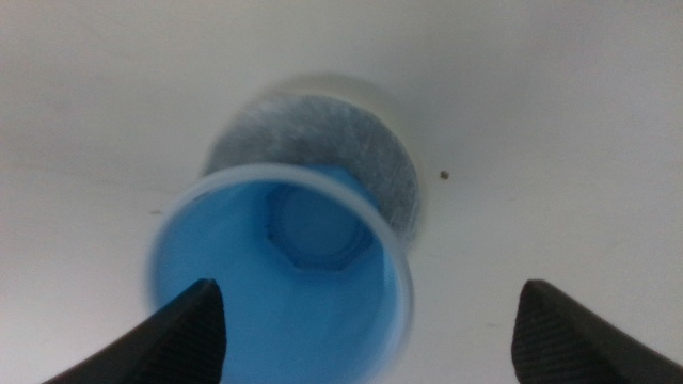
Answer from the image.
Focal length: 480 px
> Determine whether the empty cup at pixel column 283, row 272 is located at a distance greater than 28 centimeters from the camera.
no
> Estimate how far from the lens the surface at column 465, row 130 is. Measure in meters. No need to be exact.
0.18 meters
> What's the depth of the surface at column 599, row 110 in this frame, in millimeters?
176 millimeters
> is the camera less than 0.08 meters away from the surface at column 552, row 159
no
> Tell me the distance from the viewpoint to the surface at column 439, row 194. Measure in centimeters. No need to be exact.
19 centimeters
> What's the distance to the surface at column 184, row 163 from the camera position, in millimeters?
196 millimeters
